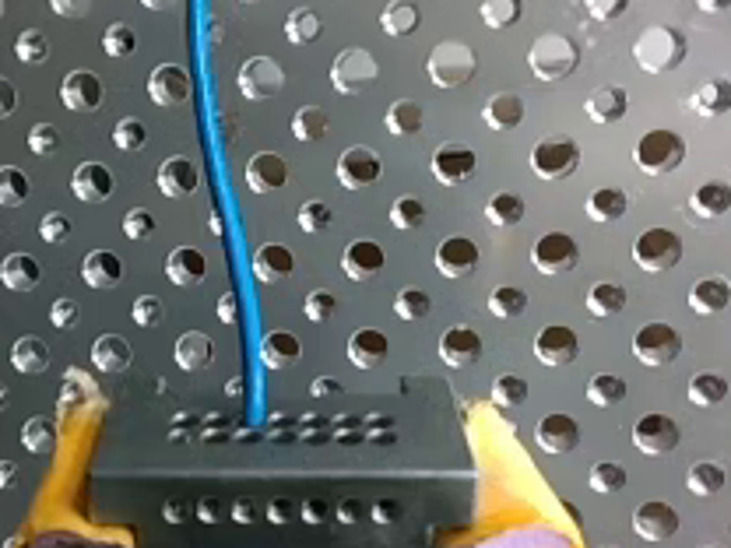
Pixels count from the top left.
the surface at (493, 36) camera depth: 22 cm
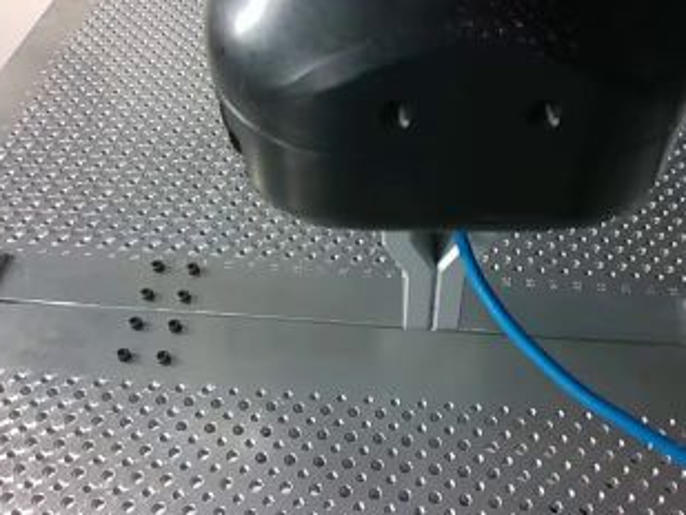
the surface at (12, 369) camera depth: 52 cm
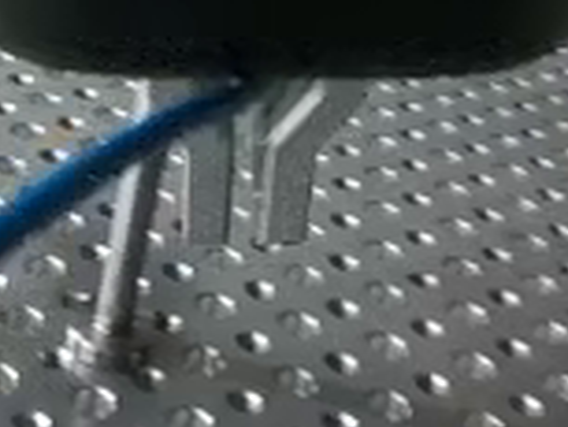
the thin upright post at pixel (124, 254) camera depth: 22 cm
